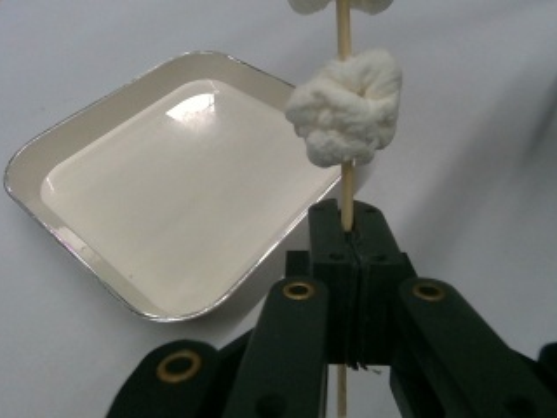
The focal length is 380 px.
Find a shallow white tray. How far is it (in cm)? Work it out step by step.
Position in the image: (167, 183)
Endpoints: (85, 264), (265, 75)
Size in the image = √((265 - 85)² + (264 - 75)²) = 261 px
Actual size ≈ 14.9 cm
Distance from the camera = focal length × actual size / size in the image = 380 × 14.9 / 261 = 21.7 cm
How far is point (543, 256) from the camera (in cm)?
17.8
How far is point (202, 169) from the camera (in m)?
0.211
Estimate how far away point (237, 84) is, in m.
0.251
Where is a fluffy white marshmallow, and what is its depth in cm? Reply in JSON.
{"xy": [342, 107], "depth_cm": 8.5}
